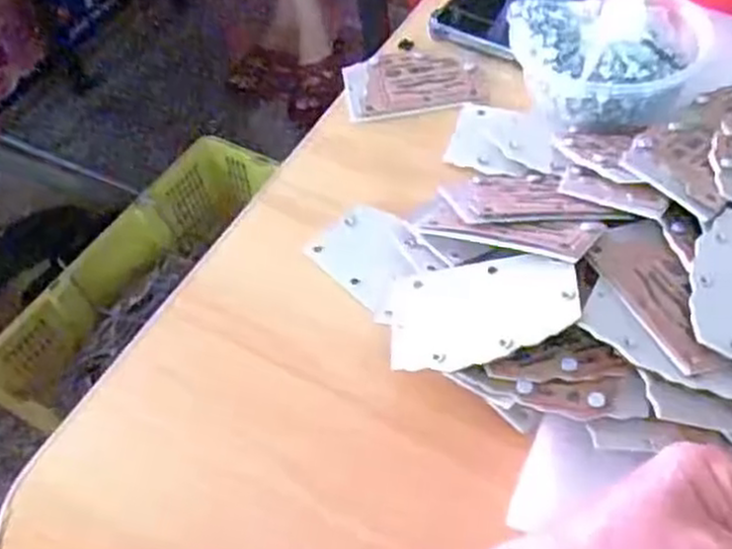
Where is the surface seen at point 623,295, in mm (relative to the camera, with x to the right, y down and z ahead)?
(113, 9, 331)

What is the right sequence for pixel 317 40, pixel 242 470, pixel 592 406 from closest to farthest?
pixel 592 406 < pixel 242 470 < pixel 317 40

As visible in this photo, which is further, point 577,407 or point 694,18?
point 694,18

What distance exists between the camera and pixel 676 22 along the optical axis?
454mm

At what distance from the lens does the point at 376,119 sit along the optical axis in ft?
1.568

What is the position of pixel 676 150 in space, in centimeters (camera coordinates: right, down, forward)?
(15.7, -6.3, 38.4)

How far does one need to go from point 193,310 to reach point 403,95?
0.191m

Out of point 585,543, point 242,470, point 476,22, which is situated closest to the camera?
point 585,543

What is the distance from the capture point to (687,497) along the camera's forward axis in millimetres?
241

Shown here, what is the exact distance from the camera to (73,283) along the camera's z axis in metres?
1.041

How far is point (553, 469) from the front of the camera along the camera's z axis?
32.5cm

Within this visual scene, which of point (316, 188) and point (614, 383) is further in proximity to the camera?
point (316, 188)

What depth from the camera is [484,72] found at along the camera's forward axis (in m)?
0.489

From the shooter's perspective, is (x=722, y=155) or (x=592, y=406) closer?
(x=592, y=406)

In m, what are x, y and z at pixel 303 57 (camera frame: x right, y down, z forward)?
(-0.118, -0.411, 1.460)

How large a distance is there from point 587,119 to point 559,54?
40 mm

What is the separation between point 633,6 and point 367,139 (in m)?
0.169

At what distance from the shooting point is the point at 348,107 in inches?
19.11

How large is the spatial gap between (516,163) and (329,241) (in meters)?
0.114

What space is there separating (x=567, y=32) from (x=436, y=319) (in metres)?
0.195

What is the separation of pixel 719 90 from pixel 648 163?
122 millimetres

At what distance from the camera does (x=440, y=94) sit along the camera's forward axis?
1.578ft

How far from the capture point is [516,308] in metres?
0.334
